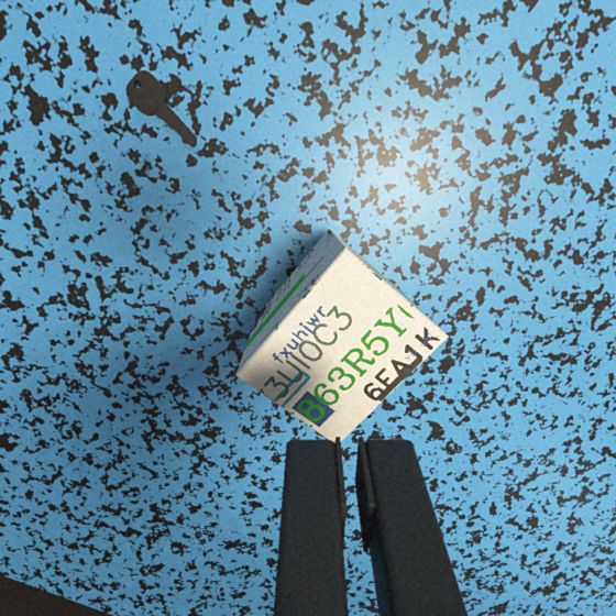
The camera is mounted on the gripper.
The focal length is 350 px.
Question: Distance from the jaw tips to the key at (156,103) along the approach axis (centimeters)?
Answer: 15.8 cm forward.

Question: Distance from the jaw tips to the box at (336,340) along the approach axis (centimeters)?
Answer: 6.2 cm forward.

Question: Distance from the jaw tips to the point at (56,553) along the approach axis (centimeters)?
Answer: 10.0 cm forward.

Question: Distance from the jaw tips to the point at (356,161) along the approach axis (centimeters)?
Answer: 16.0 cm forward.

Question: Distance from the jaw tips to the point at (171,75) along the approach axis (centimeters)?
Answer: 16.4 cm forward.

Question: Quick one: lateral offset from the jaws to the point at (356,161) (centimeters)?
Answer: Around 1.7 cm right.

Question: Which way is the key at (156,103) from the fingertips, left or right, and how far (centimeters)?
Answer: Looks like 9.7 cm left.

